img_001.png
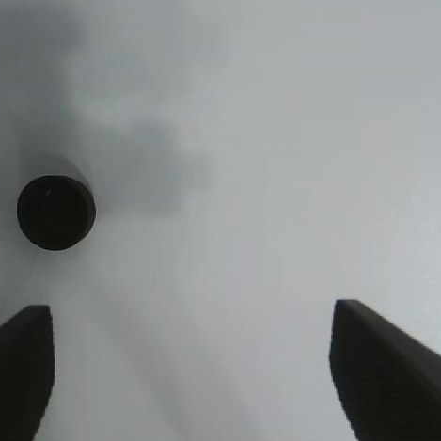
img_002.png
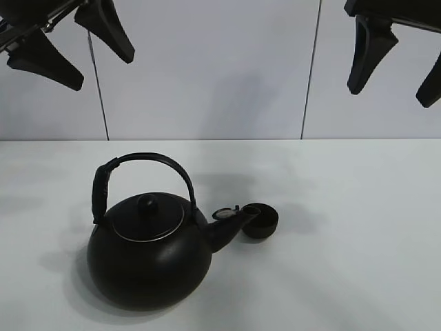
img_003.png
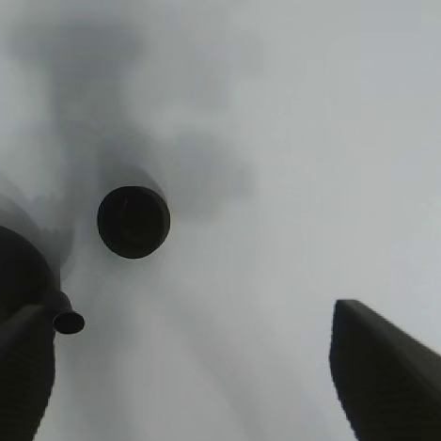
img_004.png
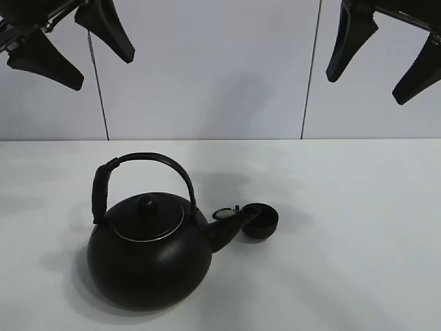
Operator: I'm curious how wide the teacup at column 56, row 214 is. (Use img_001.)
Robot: About 2.0 inches
